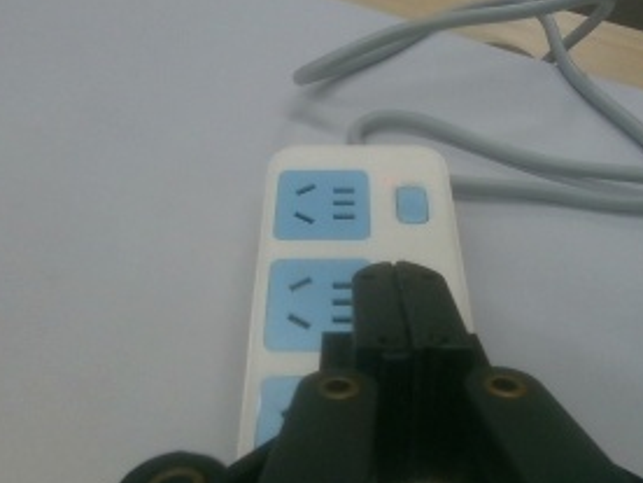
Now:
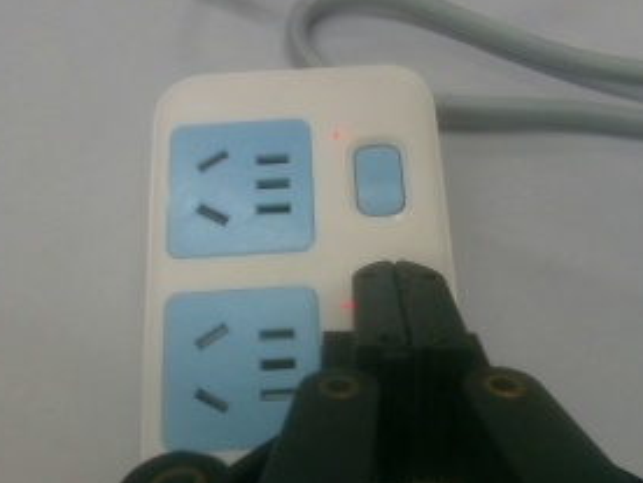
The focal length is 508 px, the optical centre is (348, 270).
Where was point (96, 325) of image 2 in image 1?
[203, 304]
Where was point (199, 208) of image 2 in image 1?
[295, 214]
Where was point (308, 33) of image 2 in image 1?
[362, 138]
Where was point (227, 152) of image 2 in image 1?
[314, 185]
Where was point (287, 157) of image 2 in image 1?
[353, 190]
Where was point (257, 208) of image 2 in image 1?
[333, 216]
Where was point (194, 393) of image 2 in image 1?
[287, 316]
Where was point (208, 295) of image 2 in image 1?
[299, 261]
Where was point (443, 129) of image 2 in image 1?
[452, 198]
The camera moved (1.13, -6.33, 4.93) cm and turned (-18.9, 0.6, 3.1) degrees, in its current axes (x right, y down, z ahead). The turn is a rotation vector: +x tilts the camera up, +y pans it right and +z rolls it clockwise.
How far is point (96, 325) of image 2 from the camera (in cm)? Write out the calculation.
In image 1: (203, 304)
Lens distortion: small
Corrected for the turn = (203, 304) rotated by (18.9, -0.6, -3.1) degrees = (190, 142)
Disparity in y = 142 − 325 = -183 px
Pixels from centre = 142 − 270 = -128 px
Depth = (focal length × move down − pixels from centre × move ahead) ÷ disparity = (508 × (-6.33) − (-128) × 4.93) ÷ (-183) = (-3215.64 − (-631.04)) ÷ (-183) = -2584.6 ÷ (-183) = 14.1 cm
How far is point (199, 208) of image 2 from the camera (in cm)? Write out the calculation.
In image 1: (295, 214)
Lens distortion: small
Corrected for the turn = (295, 214) rotated by (18.9, -0.6, -3.1) degrees = (276, 35)
Disparity in y = 35 − 208 = -173 px
Pixels from centre = 35 − 270 = -235 px
Depth = (focal length × move down − pixels from centre × move ahead) ÷ disparity = (508 × (-6.33) − (-235) × 4.93) ÷ (-173) = (-3215.64 − (-1158.55)) ÷ (-173) = -2057.09 ÷ (-173) = 11.9 cm
